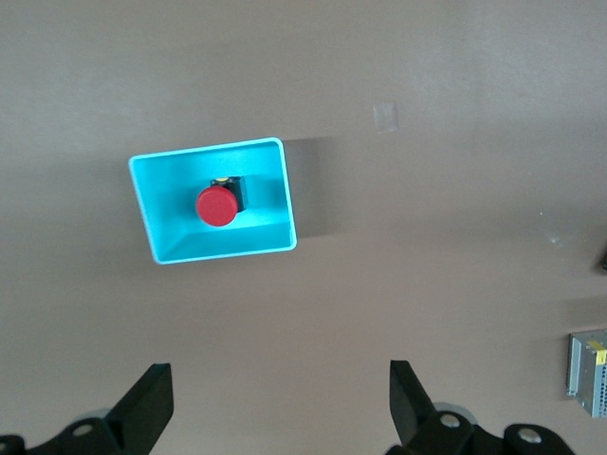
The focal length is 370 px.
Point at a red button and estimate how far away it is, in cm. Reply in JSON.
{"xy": [216, 207], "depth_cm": 34.2}
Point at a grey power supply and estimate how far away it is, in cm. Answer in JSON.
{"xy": [587, 372], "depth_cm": 44.8}
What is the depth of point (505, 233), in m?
0.426
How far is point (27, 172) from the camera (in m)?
0.412
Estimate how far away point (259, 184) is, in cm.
41.2
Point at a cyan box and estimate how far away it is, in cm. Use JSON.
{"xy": [275, 204], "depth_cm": 41.9}
